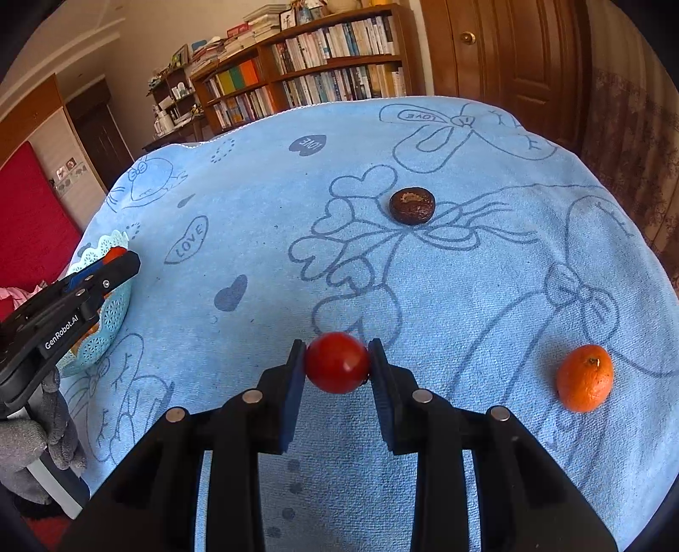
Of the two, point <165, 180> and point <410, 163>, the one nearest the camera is point <410, 163>.
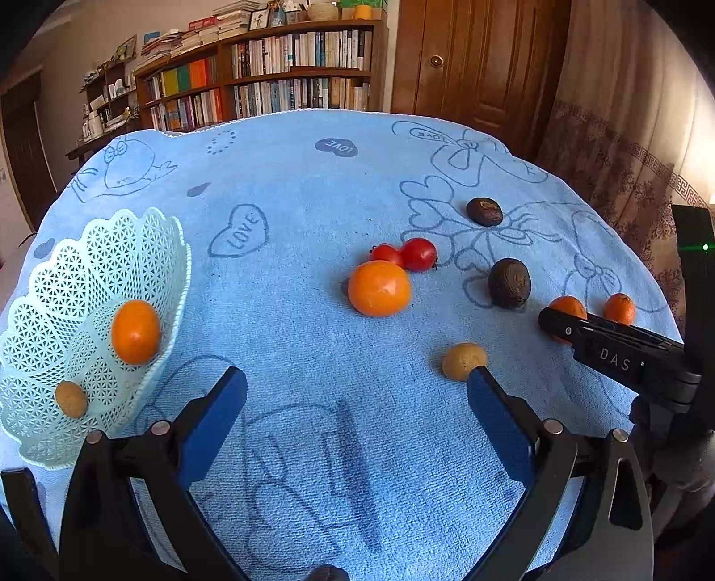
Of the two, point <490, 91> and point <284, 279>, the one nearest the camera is point <284, 279>.
